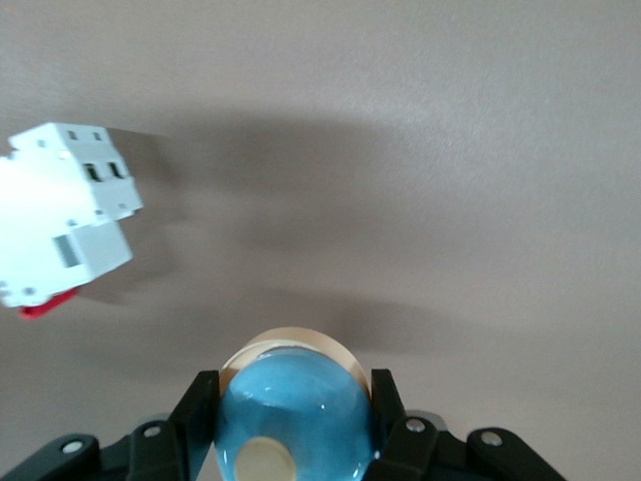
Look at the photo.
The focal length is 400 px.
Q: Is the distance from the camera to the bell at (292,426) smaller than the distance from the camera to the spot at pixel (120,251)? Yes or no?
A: yes
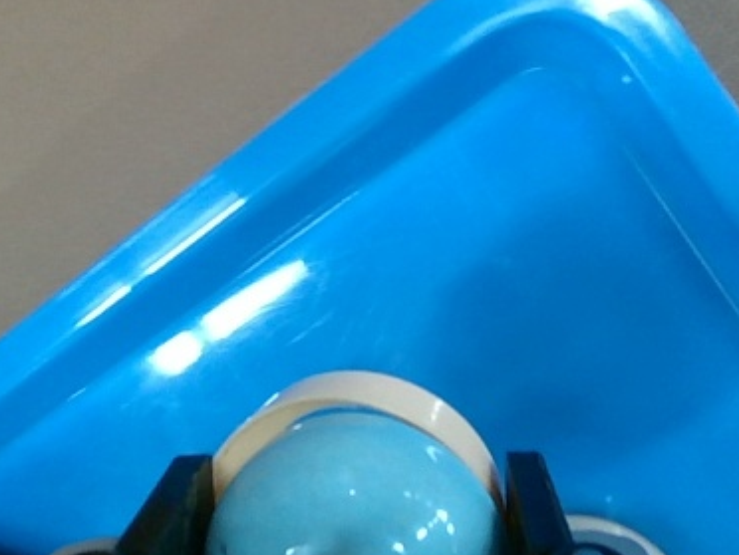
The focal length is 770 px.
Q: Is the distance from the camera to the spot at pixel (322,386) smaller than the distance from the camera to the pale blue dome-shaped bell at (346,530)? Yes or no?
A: no
